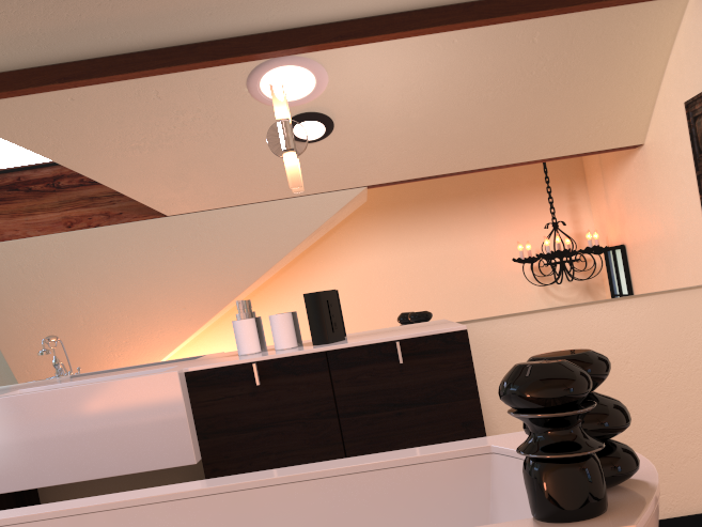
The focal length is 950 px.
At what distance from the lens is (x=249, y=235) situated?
309 centimetres

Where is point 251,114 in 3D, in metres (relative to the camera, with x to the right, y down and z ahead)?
(-0.32, -0.47, 3.11)

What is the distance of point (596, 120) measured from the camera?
310 centimetres

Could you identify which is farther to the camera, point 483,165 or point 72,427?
point 483,165

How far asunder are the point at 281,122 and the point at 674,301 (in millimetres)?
1397

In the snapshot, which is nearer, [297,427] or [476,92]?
[297,427]

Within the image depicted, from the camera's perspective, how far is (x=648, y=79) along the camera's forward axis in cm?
310

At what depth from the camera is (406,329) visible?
3022mm

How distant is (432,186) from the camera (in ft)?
10.1

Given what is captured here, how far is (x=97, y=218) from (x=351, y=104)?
2.94ft

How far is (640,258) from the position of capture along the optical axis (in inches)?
121

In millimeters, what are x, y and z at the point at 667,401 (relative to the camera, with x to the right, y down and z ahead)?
(1042, 452, 3066)

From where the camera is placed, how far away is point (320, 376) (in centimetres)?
271

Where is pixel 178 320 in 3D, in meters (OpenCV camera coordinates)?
(-0.56, 0.18, 3.08)

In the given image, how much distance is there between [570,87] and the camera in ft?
10.2

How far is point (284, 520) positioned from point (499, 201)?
1567mm

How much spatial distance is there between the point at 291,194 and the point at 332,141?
22cm

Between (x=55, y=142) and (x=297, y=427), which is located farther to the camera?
(x=55, y=142)

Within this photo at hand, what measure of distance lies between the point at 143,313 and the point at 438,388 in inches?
40.0

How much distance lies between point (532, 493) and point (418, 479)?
64 centimetres

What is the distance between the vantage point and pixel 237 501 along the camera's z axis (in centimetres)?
182
